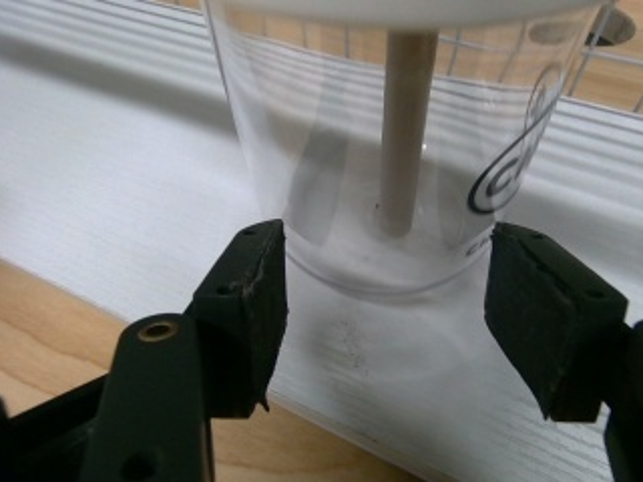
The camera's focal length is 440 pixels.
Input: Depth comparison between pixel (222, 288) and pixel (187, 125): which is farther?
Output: pixel (187, 125)
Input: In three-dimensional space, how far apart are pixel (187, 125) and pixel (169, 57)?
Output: approximately 5.2 cm
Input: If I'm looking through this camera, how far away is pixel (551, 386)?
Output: approximately 7.1 cm
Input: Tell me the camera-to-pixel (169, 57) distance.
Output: approximately 20.6 cm
